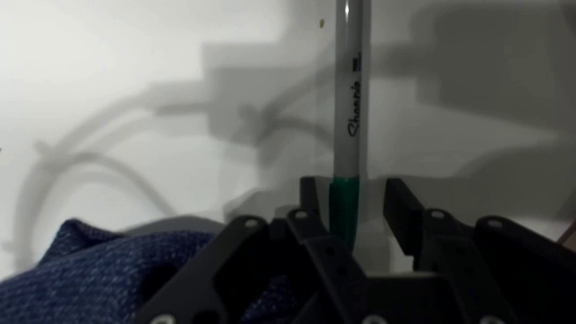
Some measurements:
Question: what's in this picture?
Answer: A black gripper is positioned around the green end of a grey Sharpie on a white surface, with dark blue fabric in the lower left corner.

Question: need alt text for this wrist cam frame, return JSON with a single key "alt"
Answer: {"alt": "Sharpie marker with a green end on a white surface, between black gripper fingers, with dark blue fabric at lower left"}

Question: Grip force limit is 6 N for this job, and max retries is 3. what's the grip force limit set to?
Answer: 6 N

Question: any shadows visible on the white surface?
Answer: Yes, several grey ones.

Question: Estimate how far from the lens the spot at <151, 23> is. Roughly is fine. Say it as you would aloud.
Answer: Thirteen centimetres

